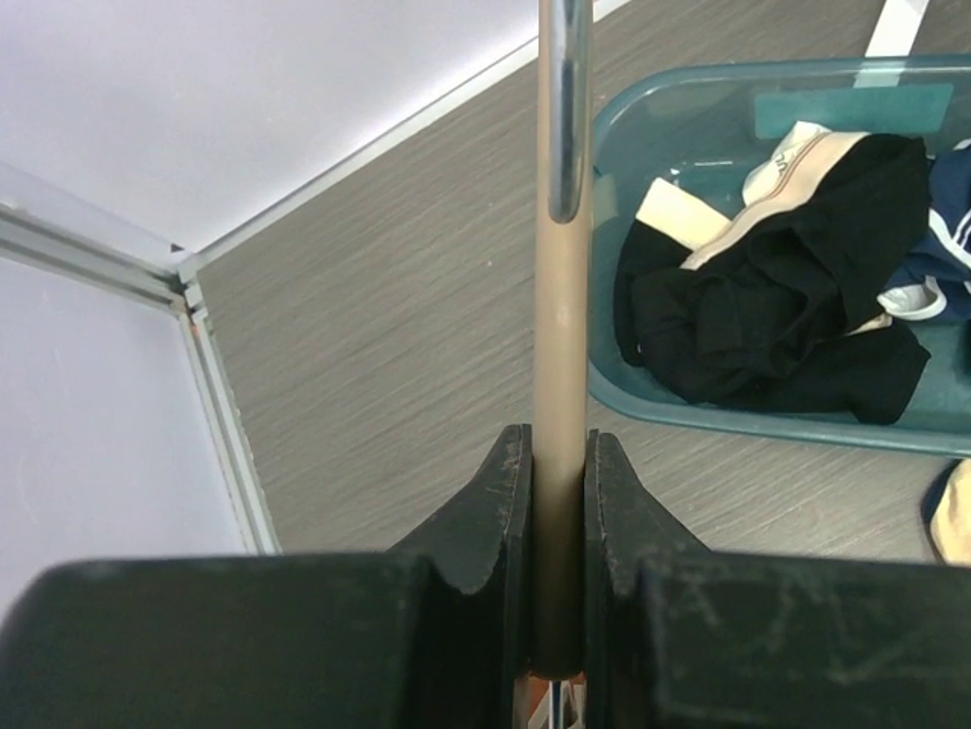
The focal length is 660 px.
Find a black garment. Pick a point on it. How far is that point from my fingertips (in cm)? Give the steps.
Where the fingertips would meet: at (551, 447), depth ~ 14.9 cm
Black garment: at (735, 327), depth ~ 39.3 cm
Ahead = object depth - fingertip depth = 39.3 - 14.9 = 24.4 cm
Right of the fingertips ~ 10.6 cm
Down from the fingertips ~ -4.3 cm
Distance = sqrt(ahead**2 + right**2 + down**2) = sqrt(24.4**2 + 10.6**2 + (-4.3)**2) = 26.9 cm
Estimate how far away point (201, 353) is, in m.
0.640
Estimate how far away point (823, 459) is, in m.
0.461
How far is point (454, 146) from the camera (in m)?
0.594
